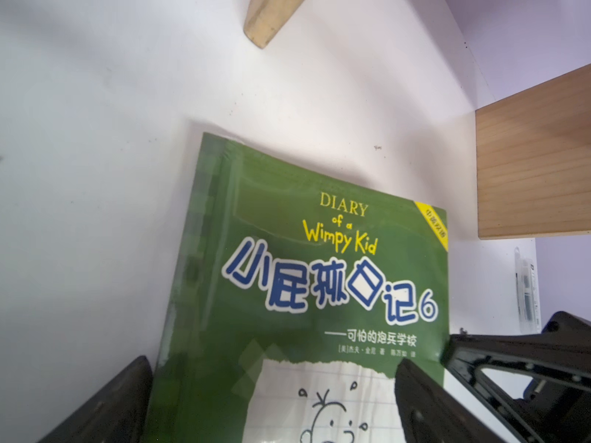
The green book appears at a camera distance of 115 millimeters.
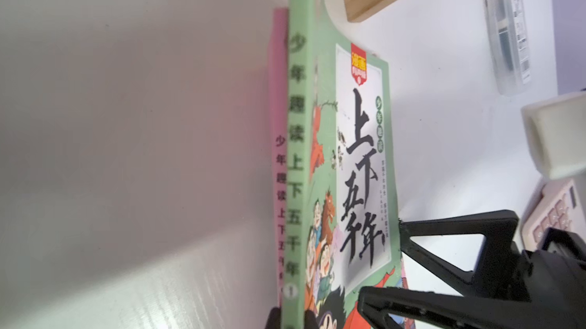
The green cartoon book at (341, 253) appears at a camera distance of 152 millimeters.
